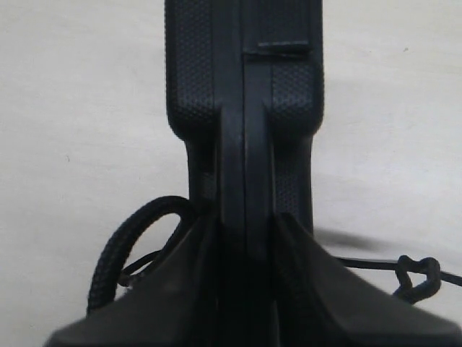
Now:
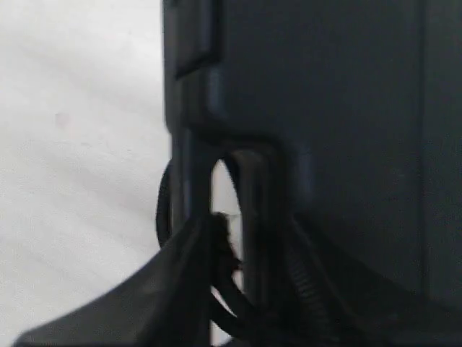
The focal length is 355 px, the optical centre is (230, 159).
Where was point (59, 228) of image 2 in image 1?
out of view
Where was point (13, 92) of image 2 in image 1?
out of view
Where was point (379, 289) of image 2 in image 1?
on the gripper
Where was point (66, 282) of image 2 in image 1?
out of view
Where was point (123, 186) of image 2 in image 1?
out of view
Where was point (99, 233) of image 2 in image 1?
out of view
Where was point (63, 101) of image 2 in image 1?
out of view
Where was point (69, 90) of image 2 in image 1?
out of view
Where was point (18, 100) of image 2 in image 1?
out of view
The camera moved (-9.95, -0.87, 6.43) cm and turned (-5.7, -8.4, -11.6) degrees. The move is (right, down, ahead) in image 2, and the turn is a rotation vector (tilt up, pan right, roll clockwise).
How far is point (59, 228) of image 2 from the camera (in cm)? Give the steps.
Match in image 1: out of view, so can't triangulate
Estimated depth: about 34.2 cm
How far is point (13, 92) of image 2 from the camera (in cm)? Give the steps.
Match in image 1: out of view, so can't triangulate
Estimated depth: about 34.9 cm
